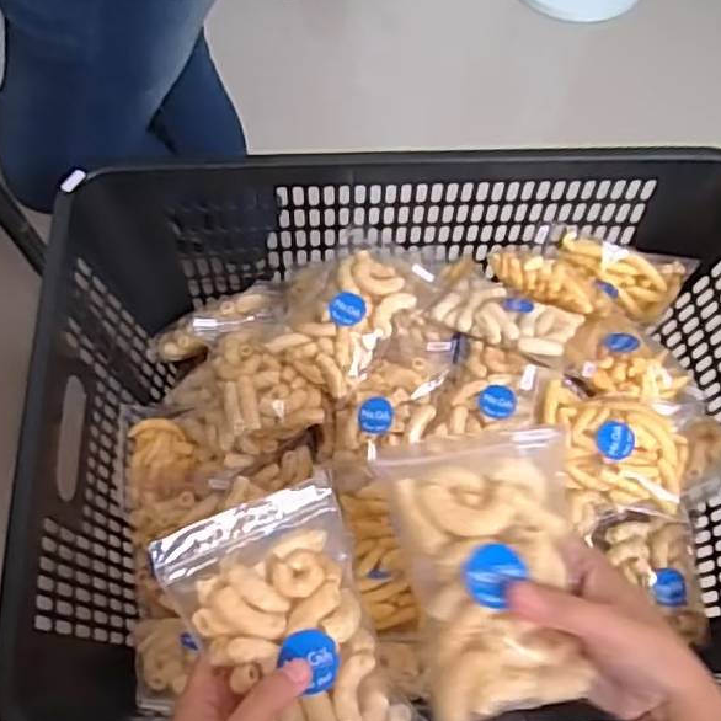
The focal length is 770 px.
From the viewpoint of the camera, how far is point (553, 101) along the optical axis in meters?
2.184

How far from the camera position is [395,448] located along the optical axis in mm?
613

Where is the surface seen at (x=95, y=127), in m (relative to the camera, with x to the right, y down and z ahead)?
(-0.298, -0.261, 0.881)

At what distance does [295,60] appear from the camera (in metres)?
2.076

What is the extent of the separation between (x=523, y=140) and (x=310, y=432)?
179.4cm

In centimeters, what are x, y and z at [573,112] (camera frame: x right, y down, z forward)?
(60.0, -69.5, 220.2)

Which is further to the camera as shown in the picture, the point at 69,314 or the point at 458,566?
the point at 69,314

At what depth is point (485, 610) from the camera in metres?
0.341

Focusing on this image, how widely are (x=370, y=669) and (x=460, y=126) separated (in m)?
2.048

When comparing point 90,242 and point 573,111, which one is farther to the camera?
point 573,111

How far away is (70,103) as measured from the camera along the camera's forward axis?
83.3 cm

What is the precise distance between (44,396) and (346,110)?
1.805 m

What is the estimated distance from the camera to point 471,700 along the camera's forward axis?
1.116ft

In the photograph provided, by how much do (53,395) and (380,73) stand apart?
1814 millimetres

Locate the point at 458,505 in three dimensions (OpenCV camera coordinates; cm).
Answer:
(4.7, 6.9, 36.6)

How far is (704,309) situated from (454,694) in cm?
47.8

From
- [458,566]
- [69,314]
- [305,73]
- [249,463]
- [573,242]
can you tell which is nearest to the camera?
[458,566]

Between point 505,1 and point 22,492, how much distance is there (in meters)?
1.959

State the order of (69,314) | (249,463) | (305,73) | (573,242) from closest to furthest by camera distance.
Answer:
(69,314)
(249,463)
(573,242)
(305,73)

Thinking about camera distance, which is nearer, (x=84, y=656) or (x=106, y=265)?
(x=106, y=265)

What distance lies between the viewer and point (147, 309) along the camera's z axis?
71.4 cm

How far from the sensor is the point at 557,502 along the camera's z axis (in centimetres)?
38.5

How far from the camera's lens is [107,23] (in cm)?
74.1
